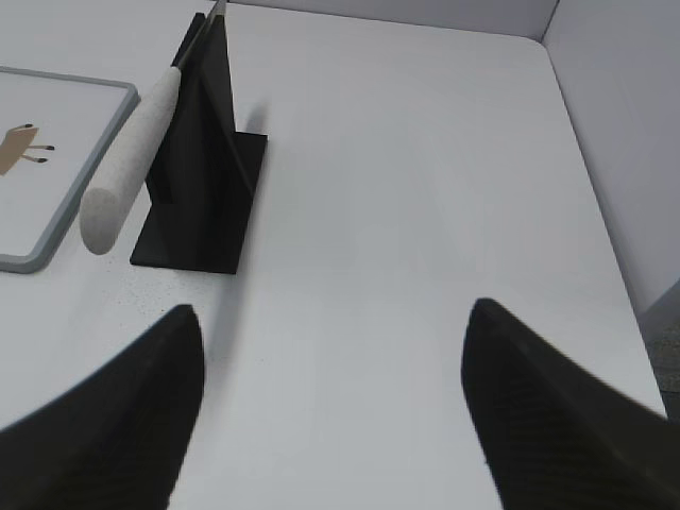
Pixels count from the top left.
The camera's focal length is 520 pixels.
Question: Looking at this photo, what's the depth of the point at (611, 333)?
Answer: 389 millimetres

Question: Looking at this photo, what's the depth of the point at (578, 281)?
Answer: 417 millimetres

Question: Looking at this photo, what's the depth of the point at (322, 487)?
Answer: 307 millimetres

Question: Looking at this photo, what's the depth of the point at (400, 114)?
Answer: 527 millimetres

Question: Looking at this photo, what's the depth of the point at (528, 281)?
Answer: 412 millimetres

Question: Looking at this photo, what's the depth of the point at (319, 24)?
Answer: 616 millimetres

